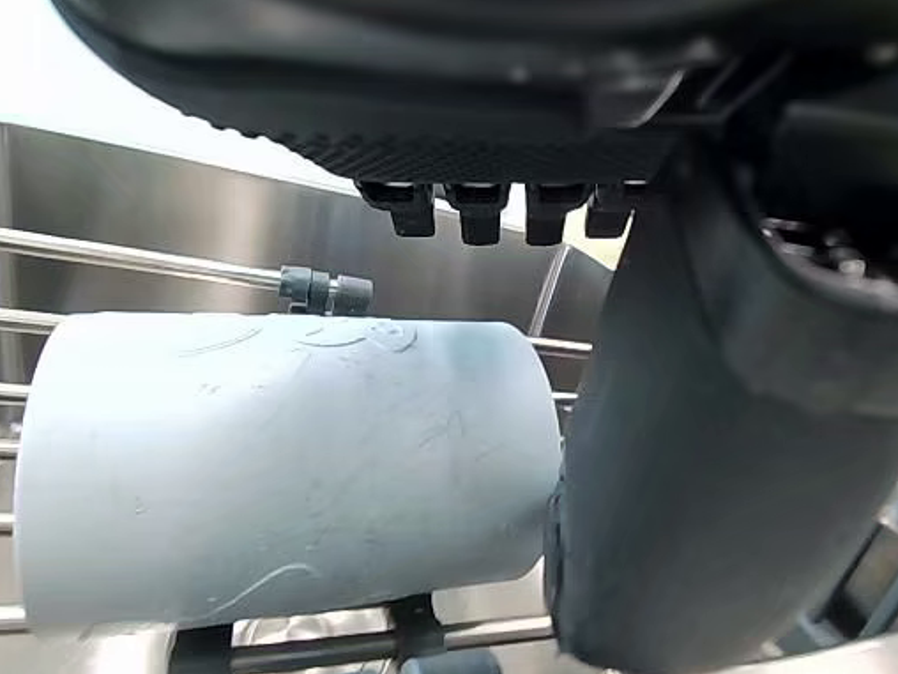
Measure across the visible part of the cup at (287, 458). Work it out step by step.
Actual size ~ 6.9 cm
Edges: (287, 315), (287, 614)
Apparent size = 614 - 315 = 299 px
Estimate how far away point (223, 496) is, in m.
0.104
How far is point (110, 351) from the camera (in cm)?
10.8
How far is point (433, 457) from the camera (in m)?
0.126
